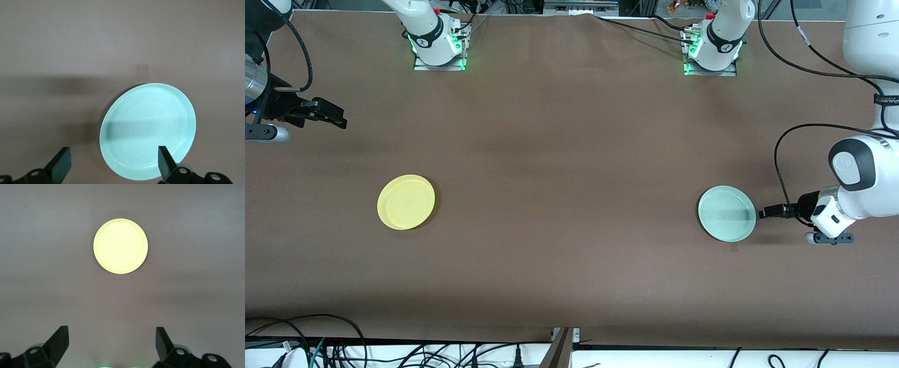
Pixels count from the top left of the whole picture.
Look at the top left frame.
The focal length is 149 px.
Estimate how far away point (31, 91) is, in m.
0.216
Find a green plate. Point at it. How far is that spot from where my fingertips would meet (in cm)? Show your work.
Where the fingertips would meet: at (114, 149), depth ~ 16.4 cm
Green plate: at (148, 130), depth ~ 27.8 cm
Ahead = object depth - fingertip depth = 27.8 - 16.4 = 11.4 cm
Right of the fingertips ~ 5.6 cm
Down from the fingertips ~ 0.6 cm
Straight-line distance = sqrt(ahead**2 + right**2 + down**2) = sqrt(11.4**2 + 5.6**2 + 0.6**2) = 12.7 cm
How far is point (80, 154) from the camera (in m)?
0.252
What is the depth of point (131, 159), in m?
0.279
